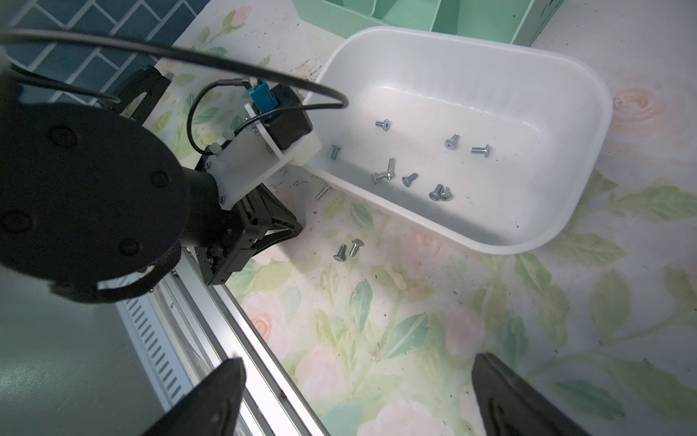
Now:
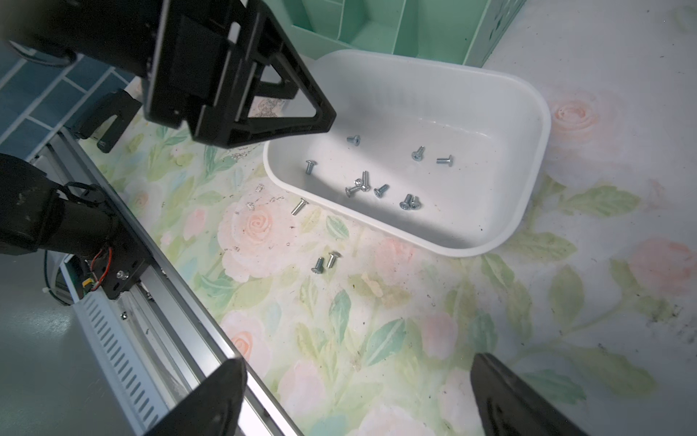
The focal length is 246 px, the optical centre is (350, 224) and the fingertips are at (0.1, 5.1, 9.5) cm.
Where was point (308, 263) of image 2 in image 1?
[330, 250]
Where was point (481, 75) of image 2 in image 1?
[532, 55]
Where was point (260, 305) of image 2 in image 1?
[280, 288]
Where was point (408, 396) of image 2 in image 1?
[428, 392]
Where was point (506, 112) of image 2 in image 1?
[556, 99]
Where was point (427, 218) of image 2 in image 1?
[458, 210]
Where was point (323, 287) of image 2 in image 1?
[344, 275]
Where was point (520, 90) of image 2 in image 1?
[577, 74]
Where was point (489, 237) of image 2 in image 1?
[528, 236]
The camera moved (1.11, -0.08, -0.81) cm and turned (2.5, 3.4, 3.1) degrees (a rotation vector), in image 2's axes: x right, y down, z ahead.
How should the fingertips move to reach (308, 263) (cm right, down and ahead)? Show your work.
Same point in image 1: (330, 250)
Lens distortion: small
With the camera's turn undone = (330, 250) rotated by (-2.5, -3.4, -3.1) degrees = (317, 263)
Parallax in x = 317 - 308 = 9 px, too small to triangulate
Depth ≈ 28.2 cm
Right of the camera ≈ -4.8 cm
Down from the camera ≈ 4.1 cm
From the fingertips = (right, down, depth) - fingertips = (-4.8, 4.1, 28.2) - (0.1, 5.1, 9.5) = (-4.9, -1.0, 18.7) cm
Between the fingers? no
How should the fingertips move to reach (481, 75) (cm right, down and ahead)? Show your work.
Same point in image 1: (532, 55)
Lens distortion: small, but non-square pixels can throw off triangulation
Depth ≈ 22.4 cm
Right of the camera ≈ 12.0 cm
Down from the camera ≈ -12.8 cm
From the fingertips = (right, down, depth) - fingertips = (12.0, -12.8, 22.4) - (0.1, 5.1, 9.5) = (11.9, -17.9, 12.9) cm
Between the fingers? no
